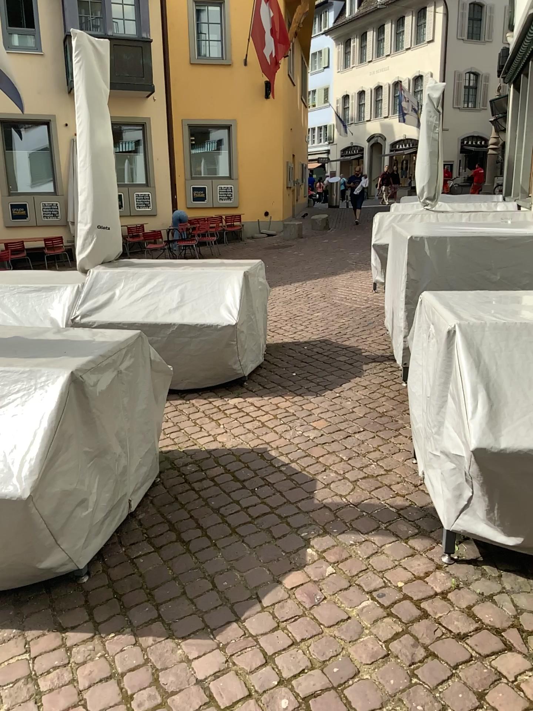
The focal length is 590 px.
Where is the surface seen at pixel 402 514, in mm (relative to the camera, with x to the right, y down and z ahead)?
(603, 730, 2605)

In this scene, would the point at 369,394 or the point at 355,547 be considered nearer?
the point at 355,547

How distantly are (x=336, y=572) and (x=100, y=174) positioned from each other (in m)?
3.48

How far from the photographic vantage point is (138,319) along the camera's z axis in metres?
4.32

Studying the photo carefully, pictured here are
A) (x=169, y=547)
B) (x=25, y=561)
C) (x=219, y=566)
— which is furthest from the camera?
(x=169, y=547)

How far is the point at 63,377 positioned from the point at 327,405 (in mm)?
2114

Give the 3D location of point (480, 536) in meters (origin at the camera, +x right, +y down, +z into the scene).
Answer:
(0.78, 0.68, 2.15)

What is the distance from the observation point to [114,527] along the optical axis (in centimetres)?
257

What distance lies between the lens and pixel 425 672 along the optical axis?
1782 millimetres

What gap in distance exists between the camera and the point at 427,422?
2.44m

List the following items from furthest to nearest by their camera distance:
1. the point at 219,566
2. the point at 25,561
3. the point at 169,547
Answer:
the point at 169,547
the point at 219,566
the point at 25,561

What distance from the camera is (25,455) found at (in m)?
2.01

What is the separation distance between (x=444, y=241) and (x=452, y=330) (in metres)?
1.93

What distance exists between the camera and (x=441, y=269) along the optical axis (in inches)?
155

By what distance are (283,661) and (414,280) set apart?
277 centimetres

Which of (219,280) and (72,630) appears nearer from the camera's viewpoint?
(72,630)

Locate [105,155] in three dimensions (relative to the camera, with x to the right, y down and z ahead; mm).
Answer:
(-1216, -1461, 4508)

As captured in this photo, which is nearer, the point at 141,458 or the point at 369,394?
the point at 141,458

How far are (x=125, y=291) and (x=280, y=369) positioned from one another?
1.35m

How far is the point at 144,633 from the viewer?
6.80ft

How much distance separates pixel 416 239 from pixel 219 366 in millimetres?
1646

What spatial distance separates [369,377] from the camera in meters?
4.39

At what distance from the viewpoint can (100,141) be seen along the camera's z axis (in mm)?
4473
